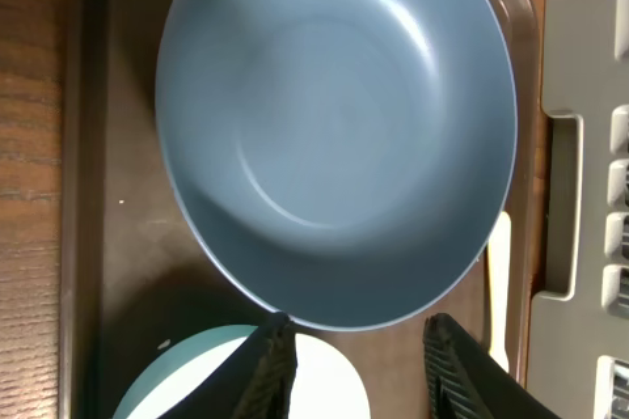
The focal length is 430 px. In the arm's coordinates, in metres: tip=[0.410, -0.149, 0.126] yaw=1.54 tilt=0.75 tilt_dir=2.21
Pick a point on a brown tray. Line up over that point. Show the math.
Brown tray: pixel (147, 293)
Where the gripper would land: (231, 270)
Error right in the image ≈ -0.019 m
Error up in the image ≈ -0.019 m
Image right, in the arm's axes = (cos(yaw), sin(yaw)) = (cos(1.54), sin(1.54)) = (0.031, 1.000)
Image up, in the arm's axes = (-sin(yaw), cos(yaw)) = (-1.000, 0.031)
Move = error right × image right + error up × image up = -0.019 × (0.031, 1.000) + (-0.019) × (-1.000, 0.031) = (0.018, -0.020) m
New position = tip + move = (0.410, -0.149) + (0.018, -0.020) = (0.428, -0.169) m
Distance to move = √(0.018² + (-0.020)²) = 0.027 m
Lined up before the move (within 0.02 m)? 0.027 ≥ 0.02, so no
